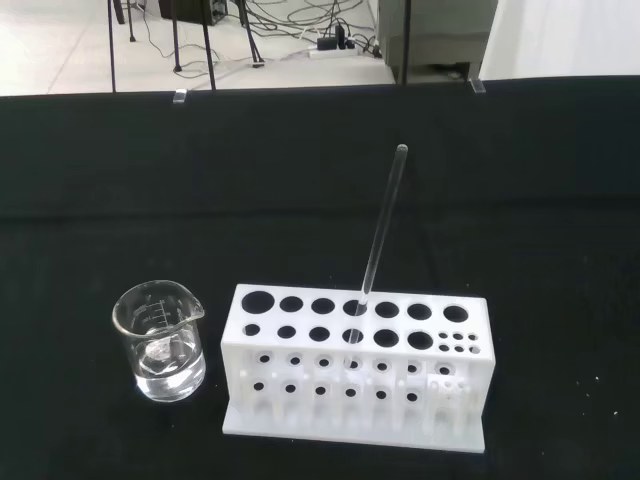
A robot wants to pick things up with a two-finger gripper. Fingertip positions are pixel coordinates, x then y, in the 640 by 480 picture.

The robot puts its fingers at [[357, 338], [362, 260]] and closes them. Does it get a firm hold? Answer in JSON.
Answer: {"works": true}

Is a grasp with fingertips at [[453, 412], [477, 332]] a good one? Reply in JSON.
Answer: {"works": false, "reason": "finger_hits_object"}

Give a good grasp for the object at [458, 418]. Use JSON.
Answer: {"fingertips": [[366, 238], [412, 170]]}

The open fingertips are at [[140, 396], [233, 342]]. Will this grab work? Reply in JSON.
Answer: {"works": false, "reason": "misses"}

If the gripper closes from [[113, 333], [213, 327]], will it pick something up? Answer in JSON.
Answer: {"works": true}

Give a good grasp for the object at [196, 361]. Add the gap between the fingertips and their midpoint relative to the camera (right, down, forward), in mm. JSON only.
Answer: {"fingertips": [[110, 344], [212, 314]], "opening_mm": 90, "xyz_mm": [-143, 79, 549]}

